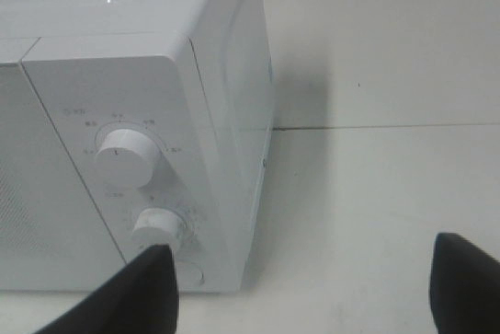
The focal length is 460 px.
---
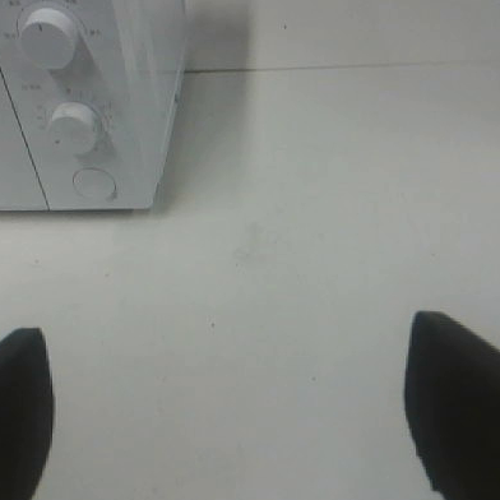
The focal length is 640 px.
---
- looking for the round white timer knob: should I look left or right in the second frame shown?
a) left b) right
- a
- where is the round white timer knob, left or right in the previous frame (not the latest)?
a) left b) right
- a
